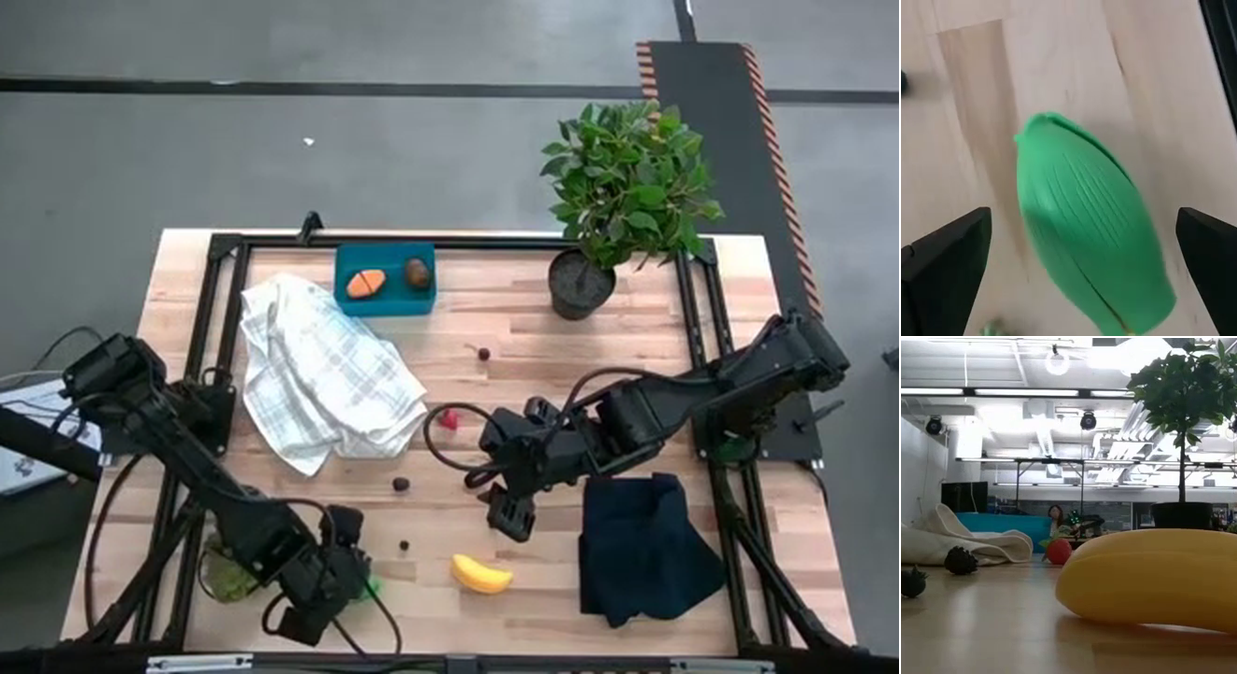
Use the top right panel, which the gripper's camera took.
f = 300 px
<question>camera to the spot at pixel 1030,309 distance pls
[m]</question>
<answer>Roughly 0.146 m.</answer>
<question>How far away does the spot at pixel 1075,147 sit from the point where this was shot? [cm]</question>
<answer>Roughly 10.6 cm.</answer>
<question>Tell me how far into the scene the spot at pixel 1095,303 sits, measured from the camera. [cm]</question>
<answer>Roughly 10.3 cm.</answer>
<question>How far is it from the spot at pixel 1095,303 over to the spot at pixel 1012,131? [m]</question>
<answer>Roughly 0.088 m.</answer>
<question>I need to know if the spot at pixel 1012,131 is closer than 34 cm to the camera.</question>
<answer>Yes.</answer>
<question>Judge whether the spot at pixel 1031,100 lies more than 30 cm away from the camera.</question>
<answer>No.</answer>
